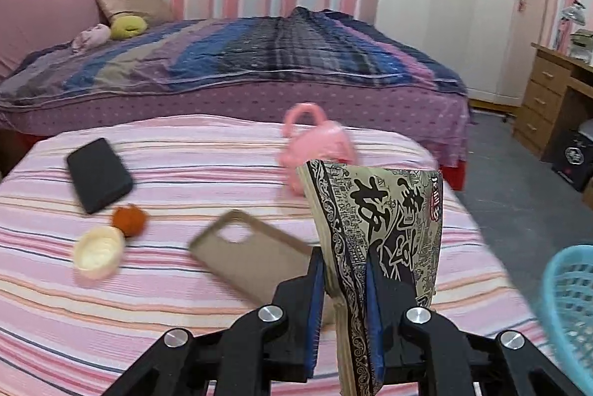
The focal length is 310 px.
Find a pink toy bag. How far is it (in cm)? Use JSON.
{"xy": [316, 148], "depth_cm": 32.3}
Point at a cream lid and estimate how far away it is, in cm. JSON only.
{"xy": [99, 252], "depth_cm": 22.5}
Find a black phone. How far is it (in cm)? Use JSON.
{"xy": [97, 175], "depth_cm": 30.5}
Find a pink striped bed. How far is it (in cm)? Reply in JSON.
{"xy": [94, 312], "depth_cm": 17.9}
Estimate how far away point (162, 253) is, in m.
0.251
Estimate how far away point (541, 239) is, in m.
1.099
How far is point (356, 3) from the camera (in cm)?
248.3
